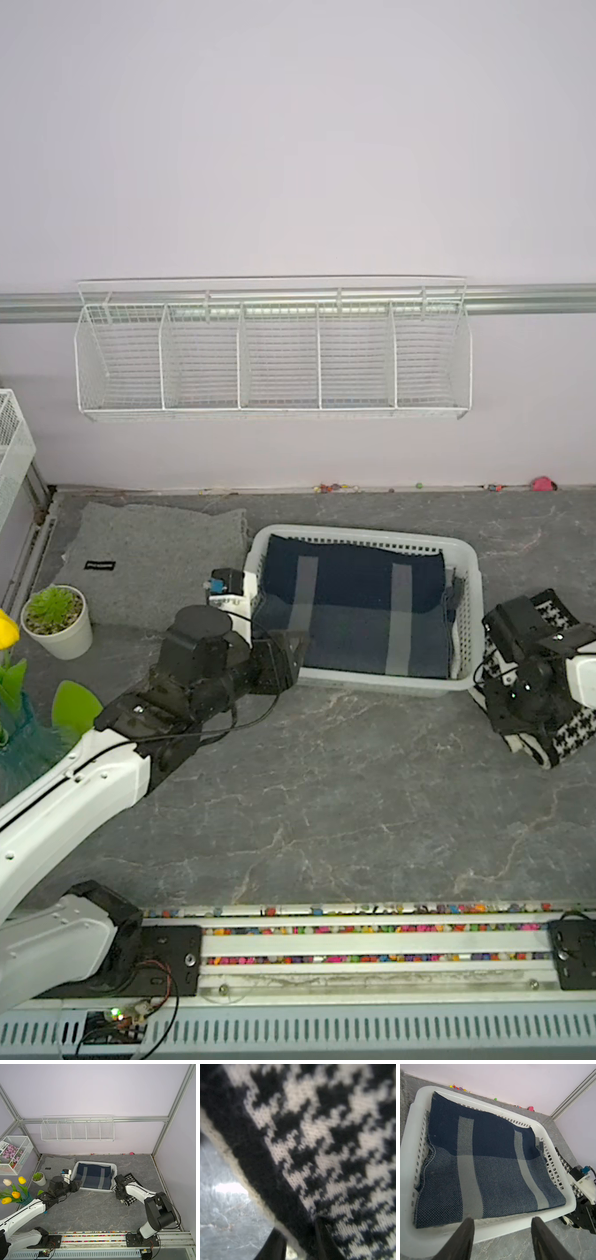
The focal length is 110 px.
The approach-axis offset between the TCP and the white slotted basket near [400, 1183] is 0.040 metres.
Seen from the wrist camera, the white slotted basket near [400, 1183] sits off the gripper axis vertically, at 0.009 metres up.
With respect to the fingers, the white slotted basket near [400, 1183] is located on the left.
